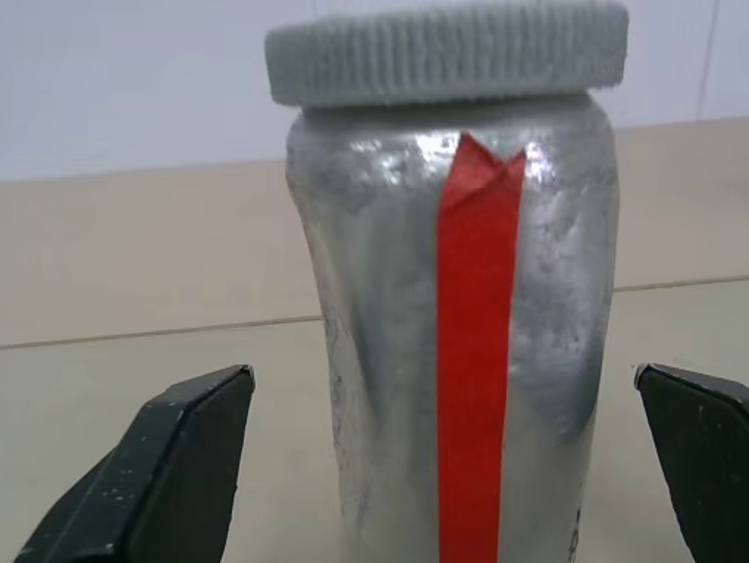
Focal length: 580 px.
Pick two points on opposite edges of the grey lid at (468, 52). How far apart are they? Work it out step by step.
Physical size ≈ 4.9 cm
Endpoints: (268, 65), (625, 42)
Size in pixels = √((625 − 268)² + (65 − 42)²) = 358 px
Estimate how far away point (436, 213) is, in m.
0.074
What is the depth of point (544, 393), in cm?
8.8
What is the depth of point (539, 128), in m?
0.072
